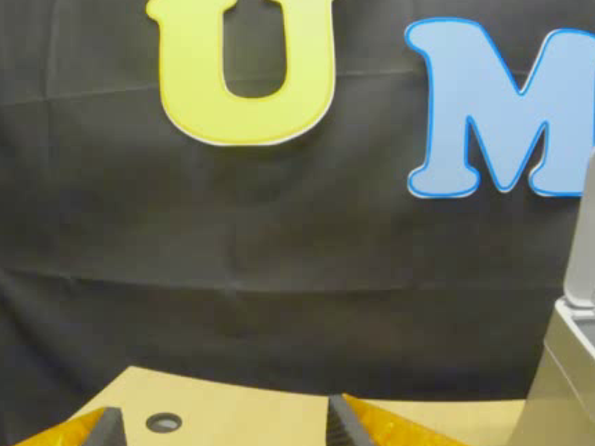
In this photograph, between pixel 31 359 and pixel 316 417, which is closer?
pixel 316 417

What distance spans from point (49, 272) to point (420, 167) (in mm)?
729

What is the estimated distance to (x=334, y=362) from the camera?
0.742 meters

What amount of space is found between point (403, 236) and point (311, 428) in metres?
0.371

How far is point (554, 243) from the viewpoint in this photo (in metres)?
0.631

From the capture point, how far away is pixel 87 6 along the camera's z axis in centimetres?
72.1

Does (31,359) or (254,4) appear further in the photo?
(31,359)

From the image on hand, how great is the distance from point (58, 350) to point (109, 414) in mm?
832

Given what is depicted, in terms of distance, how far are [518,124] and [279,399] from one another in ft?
2.111

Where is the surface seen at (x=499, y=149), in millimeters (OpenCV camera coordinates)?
(325, -127, 645)

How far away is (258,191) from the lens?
719 mm

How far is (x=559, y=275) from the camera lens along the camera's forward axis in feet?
2.063

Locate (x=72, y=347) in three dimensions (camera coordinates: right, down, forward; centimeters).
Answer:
(-45.5, 30.0, 79.6)

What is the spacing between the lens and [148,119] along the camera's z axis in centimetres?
72.3

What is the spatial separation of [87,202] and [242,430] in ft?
1.753

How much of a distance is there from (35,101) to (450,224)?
32.51 inches

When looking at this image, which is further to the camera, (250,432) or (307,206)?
(307,206)

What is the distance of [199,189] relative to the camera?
28.66 inches

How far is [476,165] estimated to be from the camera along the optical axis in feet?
2.180

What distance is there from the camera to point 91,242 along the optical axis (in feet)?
2.498

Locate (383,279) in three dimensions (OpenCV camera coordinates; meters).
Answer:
(0.143, 0.104, 0.713)
